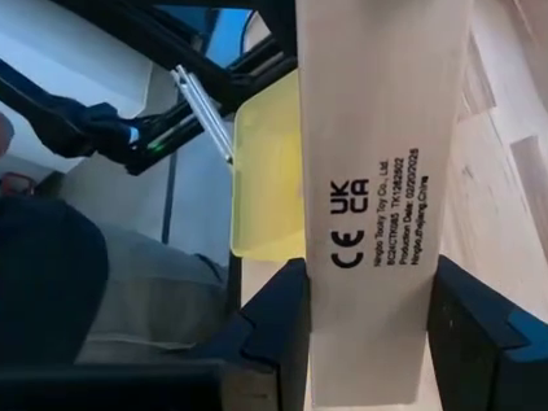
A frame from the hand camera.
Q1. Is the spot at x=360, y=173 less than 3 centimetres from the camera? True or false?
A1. false

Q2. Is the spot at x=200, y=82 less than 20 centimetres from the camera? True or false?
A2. false

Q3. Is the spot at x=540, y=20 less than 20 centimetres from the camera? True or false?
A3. false

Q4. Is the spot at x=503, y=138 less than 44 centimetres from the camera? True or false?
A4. true

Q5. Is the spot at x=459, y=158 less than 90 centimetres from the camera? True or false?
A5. true

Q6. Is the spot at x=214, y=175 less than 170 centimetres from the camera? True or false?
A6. false

